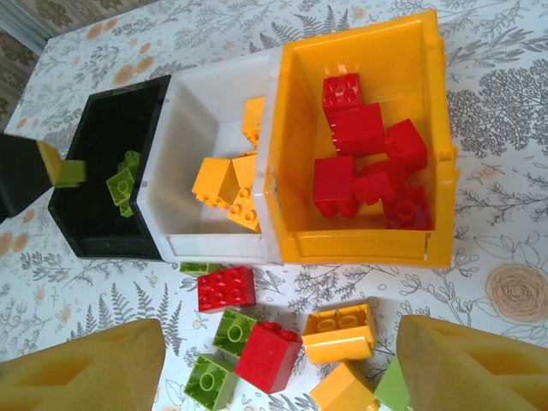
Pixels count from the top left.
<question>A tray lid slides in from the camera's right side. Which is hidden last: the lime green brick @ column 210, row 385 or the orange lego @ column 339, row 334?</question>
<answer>the lime green brick</answer>
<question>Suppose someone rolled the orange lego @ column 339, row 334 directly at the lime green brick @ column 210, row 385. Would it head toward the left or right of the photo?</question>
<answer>left</answer>
